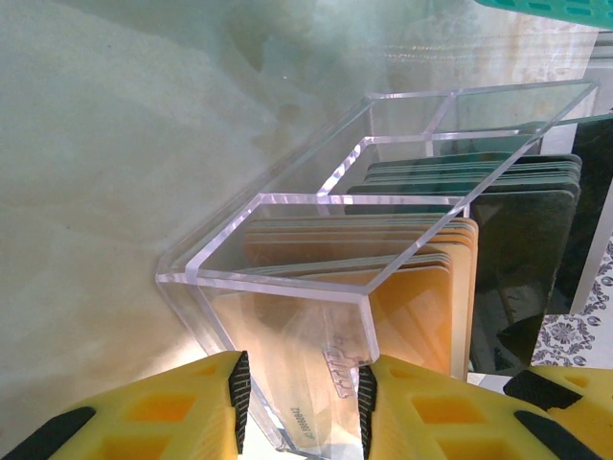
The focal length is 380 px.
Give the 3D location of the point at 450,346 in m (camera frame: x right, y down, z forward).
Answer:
(0.037, 0.028, 0.091)

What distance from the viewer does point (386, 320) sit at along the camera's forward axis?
9.0cm

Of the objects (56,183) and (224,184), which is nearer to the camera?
(56,183)

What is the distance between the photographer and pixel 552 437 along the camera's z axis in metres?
0.056

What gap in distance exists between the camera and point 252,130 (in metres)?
0.099

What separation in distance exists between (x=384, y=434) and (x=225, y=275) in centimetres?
4.5

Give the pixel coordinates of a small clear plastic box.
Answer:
(316, 278)

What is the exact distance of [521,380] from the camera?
124 millimetres

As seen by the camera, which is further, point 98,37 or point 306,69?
point 306,69

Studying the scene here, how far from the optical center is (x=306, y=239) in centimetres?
8.8

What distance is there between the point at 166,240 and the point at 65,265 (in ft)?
0.071

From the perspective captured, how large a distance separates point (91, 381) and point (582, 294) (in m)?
0.160

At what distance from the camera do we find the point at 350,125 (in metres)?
0.131

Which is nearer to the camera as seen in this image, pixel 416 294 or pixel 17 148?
pixel 17 148

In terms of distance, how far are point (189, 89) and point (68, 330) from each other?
57mm

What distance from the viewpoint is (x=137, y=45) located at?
0.072 meters

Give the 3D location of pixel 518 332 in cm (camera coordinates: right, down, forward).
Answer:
(6.7, 3.0, 11.5)

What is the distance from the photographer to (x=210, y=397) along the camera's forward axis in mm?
67
